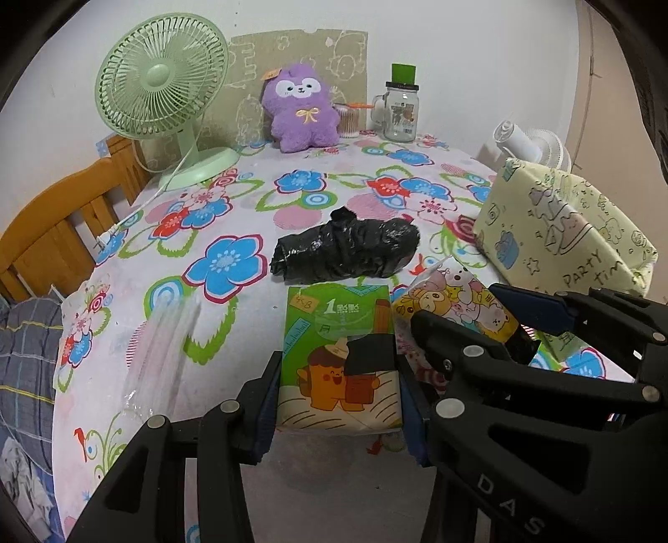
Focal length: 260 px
<question>What are the coordinates, in meters, of the yellow cartoon tissue pack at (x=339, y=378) in a camera-centered frame with axes x forward, y left, z up?</question>
<answer>[0.100, -0.001, -0.035]</answer>
<question>position of the green lid wrt camera, x forward, y left, z up, units meters?</question>
<answer>[0.378, -0.146, 0.447]</answer>
